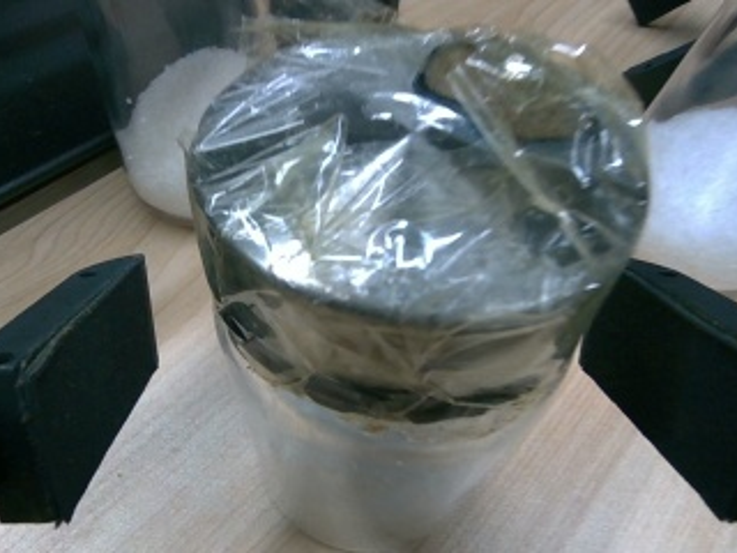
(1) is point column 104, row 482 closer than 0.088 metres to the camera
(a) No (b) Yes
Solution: (a)
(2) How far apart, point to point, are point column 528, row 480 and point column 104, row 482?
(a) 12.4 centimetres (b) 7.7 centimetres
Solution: (a)
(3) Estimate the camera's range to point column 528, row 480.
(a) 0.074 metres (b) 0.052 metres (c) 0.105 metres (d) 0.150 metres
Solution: (d)
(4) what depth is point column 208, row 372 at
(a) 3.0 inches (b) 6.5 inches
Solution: (b)
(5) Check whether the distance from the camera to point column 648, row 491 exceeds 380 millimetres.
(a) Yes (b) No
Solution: (b)
